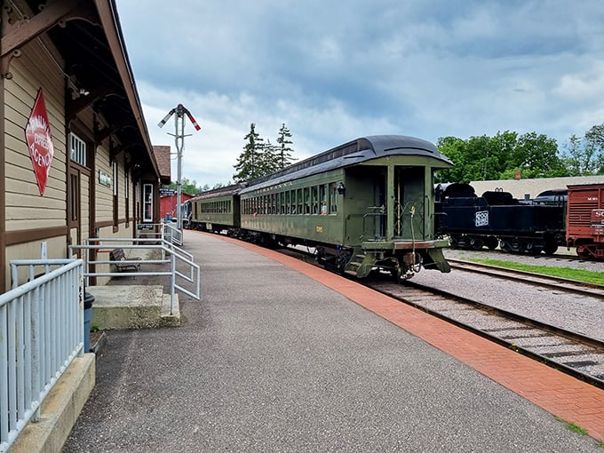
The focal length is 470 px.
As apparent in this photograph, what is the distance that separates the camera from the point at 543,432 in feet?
11.7

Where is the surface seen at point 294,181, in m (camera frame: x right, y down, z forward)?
(-0.24, -1.42, 15.05)

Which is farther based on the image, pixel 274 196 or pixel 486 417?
pixel 274 196

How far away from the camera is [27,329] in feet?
9.08

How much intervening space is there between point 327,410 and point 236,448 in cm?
90

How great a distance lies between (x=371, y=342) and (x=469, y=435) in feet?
7.89

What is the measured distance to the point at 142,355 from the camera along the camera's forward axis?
5168mm

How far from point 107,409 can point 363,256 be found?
7.43 m

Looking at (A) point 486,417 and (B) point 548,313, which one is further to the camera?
(B) point 548,313

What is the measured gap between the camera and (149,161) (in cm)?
1496

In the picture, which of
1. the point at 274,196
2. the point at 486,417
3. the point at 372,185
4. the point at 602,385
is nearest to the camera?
the point at 486,417

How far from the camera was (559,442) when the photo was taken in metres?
3.40

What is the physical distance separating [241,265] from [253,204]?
8.58 meters

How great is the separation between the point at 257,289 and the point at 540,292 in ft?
20.9

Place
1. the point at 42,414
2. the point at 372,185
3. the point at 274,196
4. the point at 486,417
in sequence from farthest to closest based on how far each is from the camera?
the point at 274,196, the point at 372,185, the point at 486,417, the point at 42,414

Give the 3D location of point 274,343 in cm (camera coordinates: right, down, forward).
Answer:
(-33, 142, 577)

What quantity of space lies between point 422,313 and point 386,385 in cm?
328

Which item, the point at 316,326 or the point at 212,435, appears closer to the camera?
the point at 212,435

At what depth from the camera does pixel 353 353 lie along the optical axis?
5426mm

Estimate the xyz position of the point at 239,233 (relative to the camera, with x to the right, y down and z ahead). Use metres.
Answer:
(-3.81, 0.41, 28.92)

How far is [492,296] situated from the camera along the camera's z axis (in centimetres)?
1030

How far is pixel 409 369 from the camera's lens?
16.1ft

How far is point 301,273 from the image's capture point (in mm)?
12273
